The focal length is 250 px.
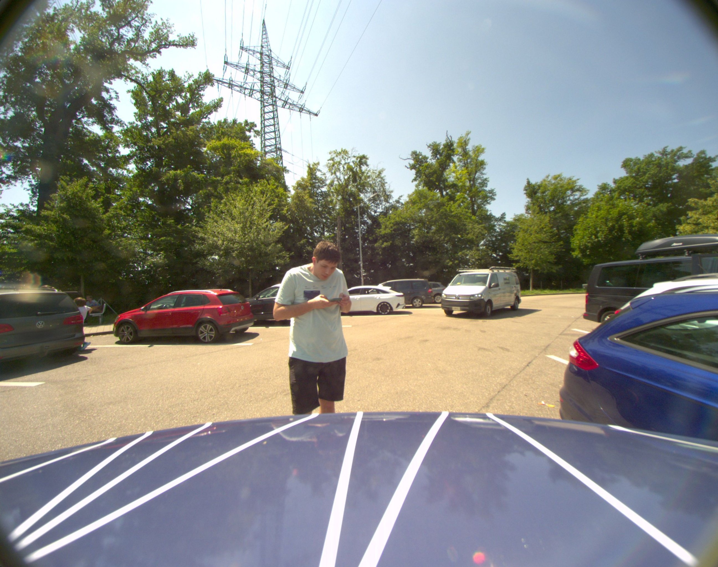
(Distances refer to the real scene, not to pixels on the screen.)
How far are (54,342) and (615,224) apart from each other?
120ft

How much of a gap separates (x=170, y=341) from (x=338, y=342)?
714cm

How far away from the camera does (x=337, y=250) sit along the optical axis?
2803 centimetres

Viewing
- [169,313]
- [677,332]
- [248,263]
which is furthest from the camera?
[248,263]

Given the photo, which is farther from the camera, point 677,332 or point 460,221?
point 460,221

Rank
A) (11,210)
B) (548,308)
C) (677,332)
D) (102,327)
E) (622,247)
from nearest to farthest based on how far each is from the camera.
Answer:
(677,332), (102,327), (548,308), (11,210), (622,247)

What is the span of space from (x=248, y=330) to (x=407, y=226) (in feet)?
88.6

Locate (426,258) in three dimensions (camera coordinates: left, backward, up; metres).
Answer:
(-7.28, -27.75, 3.01)

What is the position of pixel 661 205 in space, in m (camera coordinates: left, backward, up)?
(-51.11, -42.84, 13.72)

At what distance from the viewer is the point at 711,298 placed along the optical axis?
295 cm

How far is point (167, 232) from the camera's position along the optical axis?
20.6m

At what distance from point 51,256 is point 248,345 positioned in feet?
37.8

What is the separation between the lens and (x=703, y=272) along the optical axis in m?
4.35

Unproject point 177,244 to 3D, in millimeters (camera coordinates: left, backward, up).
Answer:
(15070, -20794, 3428)

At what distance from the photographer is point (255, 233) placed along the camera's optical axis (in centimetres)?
1703

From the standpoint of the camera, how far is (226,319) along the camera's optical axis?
6.99 m

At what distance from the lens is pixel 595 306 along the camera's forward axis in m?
6.85

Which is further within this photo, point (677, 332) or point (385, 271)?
point (385, 271)

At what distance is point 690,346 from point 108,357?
9.58 meters

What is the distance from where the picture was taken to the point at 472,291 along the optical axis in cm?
1035

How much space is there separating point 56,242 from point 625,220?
40427mm

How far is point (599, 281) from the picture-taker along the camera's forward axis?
6721mm

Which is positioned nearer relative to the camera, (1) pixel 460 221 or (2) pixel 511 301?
(2) pixel 511 301
